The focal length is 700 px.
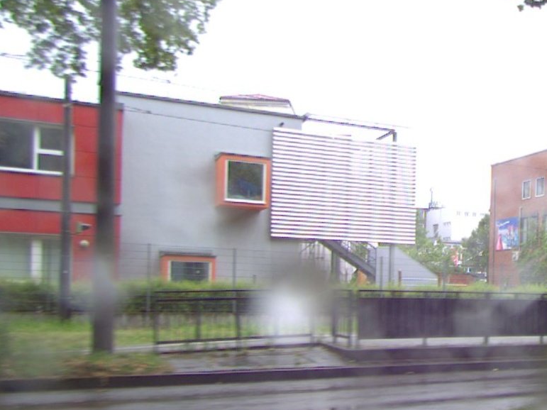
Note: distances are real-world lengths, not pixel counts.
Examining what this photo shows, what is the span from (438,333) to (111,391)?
251 inches

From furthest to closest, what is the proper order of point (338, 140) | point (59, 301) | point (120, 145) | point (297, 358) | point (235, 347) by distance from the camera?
point (338, 140), point (120, 145), point (59, 301), point (235, 347), point (297, 358)

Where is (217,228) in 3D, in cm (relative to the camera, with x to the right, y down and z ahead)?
(-196, 85, 2692)

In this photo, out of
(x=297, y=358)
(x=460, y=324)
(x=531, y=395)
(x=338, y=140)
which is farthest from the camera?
(x=338, y=140)

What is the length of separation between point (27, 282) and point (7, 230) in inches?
206

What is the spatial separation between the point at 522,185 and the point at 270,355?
167ft

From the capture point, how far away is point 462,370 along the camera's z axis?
12.7 m

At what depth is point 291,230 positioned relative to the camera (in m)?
27.6

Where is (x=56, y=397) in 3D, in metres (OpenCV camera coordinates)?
(-2.98, 2.62, 10.42)

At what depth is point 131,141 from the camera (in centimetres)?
2651

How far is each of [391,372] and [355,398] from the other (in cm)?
79

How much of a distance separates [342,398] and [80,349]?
4.45 meters

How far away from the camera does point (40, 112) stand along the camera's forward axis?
25620 mm

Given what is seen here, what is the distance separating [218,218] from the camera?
88.4 ft

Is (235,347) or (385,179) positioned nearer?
(235,347)

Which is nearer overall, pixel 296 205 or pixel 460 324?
pixel 460 324

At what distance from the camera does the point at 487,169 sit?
62.1 metres

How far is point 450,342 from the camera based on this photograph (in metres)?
12.8

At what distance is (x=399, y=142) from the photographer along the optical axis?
2880cm

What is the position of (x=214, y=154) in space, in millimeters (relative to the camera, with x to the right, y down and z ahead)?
(-1985, -1686, 26590)

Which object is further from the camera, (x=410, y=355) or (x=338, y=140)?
(x=338, y=140)

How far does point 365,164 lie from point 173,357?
18.8 metres

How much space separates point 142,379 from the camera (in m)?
10.6
